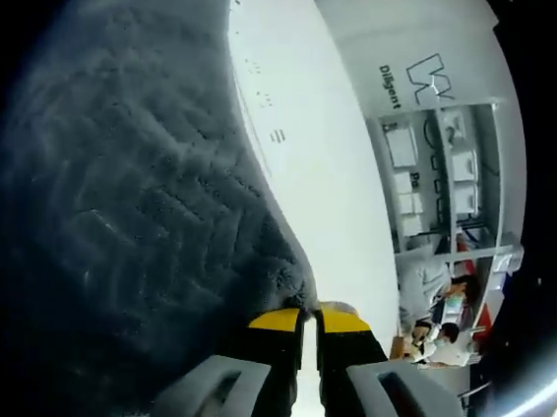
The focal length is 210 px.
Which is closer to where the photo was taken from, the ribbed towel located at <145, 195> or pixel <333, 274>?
The closer one is the ribbed towel located at <145, 195>.
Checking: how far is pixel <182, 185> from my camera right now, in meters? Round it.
Around 0.10 m.
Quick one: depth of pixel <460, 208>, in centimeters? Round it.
Close to 136 cm.
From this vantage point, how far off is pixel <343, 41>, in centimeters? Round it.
Approximately 168 cm.
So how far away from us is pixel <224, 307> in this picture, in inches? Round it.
4 in from the camera.
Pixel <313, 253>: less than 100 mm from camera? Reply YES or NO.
NO
